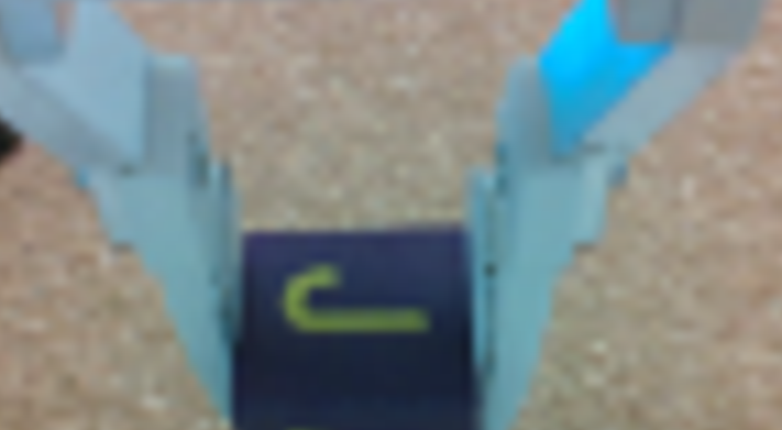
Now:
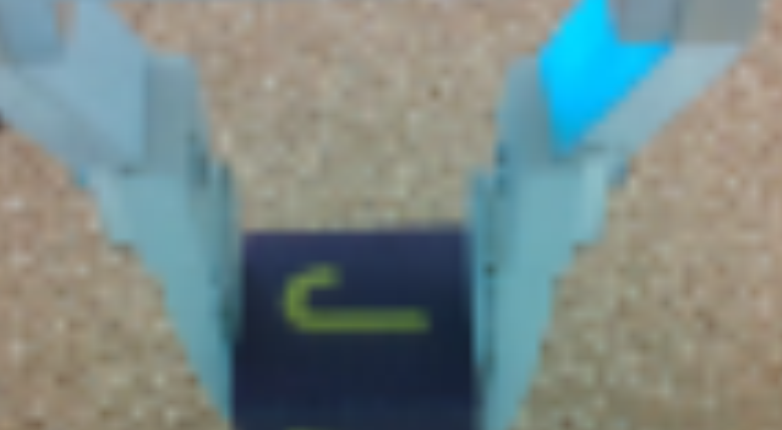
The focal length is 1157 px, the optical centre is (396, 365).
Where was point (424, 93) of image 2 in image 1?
[388, 172]
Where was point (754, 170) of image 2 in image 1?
[694, 273]
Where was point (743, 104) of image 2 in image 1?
[689, 207]
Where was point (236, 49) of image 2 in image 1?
[212, 114]
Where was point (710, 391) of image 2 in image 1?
out of view
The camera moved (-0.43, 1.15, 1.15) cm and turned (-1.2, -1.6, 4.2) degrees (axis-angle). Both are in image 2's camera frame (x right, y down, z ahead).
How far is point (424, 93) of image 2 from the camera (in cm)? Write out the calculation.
Match in image 1: (388, 172)
Lens distortion: small
Corrected for the turn = (388, 172) rotated by (1.2, 1.6, -4.2) degrees = (405, 147)
Shift in y = 147 - 93 = 54 px
Pixels from centre = 147 - 365 = -218 px
Depth = (focal length × move down - pixels from centre × move ahead) / shift = (1157 × 1.15 - (-218) × 1.15) / 54 = (1330.55 - (-250.7)) / 54 = 1581.25 / 54 = 29.3 cm
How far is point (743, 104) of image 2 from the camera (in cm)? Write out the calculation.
Match in image 1: (689, 207)
Lens distortion: small
Corrected for the turn = (689, 207) rotated by (1.2, 1.6, -4.2) degrees = (711, 159)
Shift in y = 159 - 104 = 55 px
Pixels from centre = 159 - 365 = -206 px
Depth = (focal length × move down - pixels from centre × move ahead) / shift = (1157 × 1.15 - (-206) × 1.15) / 55 = (1330.55 - (-236.9)) / 55 = 1567.45 / 55 = 28.5 cm
